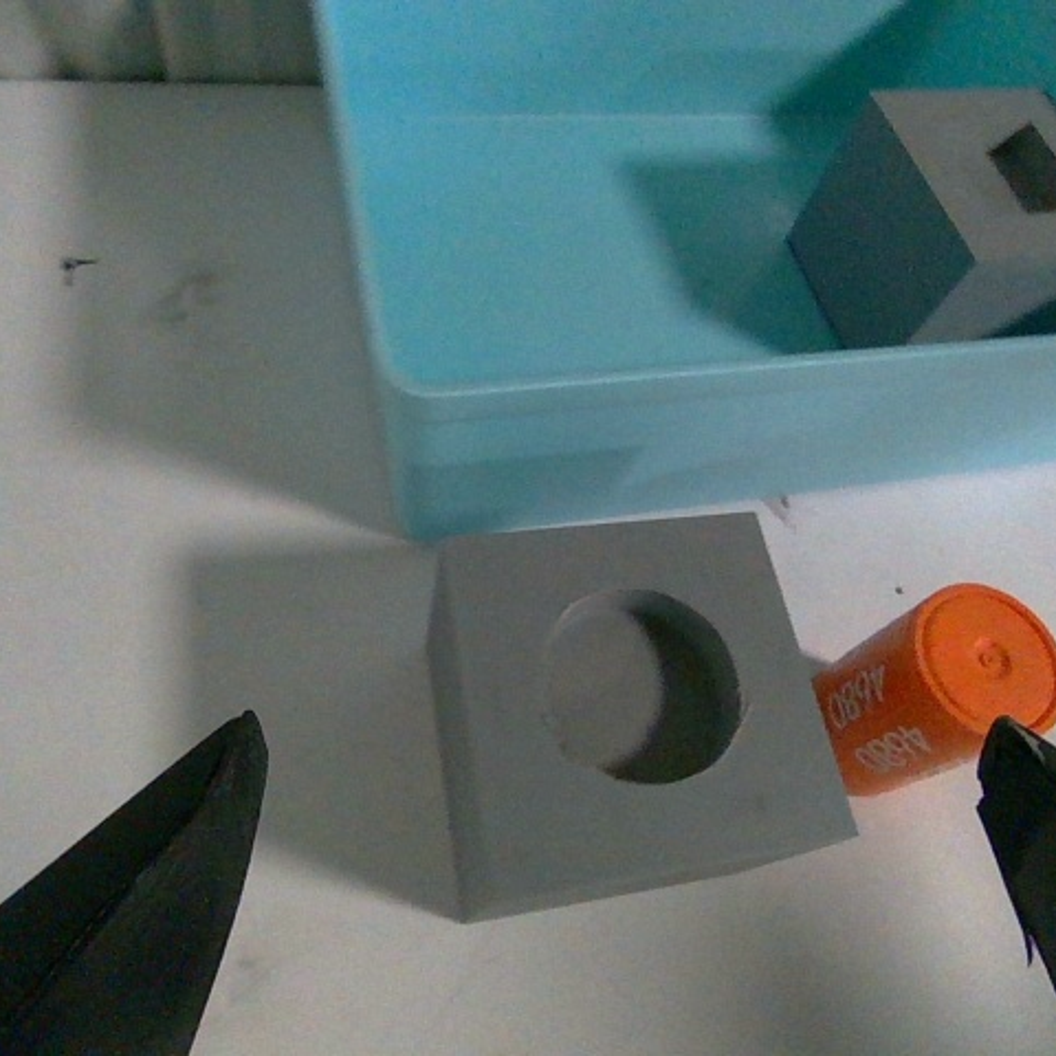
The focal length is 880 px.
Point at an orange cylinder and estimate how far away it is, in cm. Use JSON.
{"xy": [909, 705], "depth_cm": 23.6}
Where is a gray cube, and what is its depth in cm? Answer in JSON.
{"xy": [958, 210], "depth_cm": 31.4}
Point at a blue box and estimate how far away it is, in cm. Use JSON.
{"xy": [581, 177], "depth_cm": 40.8}
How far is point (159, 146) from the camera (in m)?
0.379
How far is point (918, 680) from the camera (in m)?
0.231
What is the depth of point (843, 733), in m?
0.269
